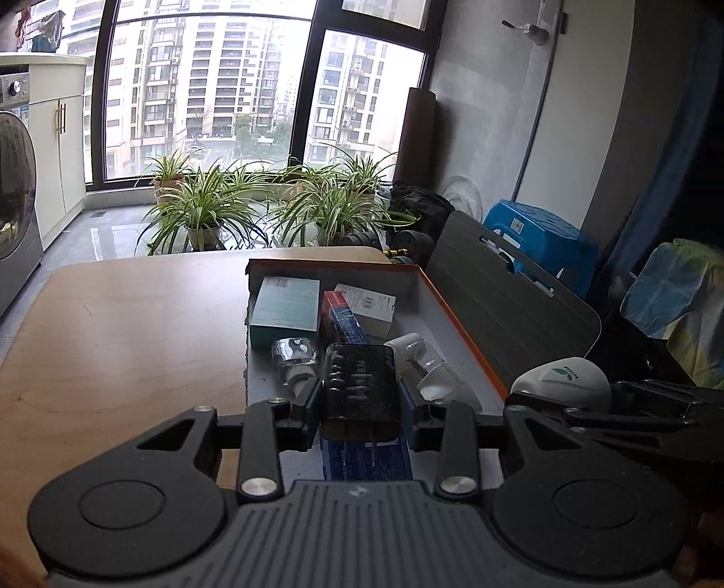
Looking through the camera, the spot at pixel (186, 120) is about 1.47 m away.
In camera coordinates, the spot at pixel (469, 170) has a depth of 1.52 m.
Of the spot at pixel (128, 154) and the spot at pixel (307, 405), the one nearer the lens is the spot at pixel (307, 405).
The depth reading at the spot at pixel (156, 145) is 1.49 m.
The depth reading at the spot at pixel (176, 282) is 0.42 m.
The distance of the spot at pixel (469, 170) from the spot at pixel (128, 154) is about 1.88 m.
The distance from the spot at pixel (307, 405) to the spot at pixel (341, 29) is 2.05 m.
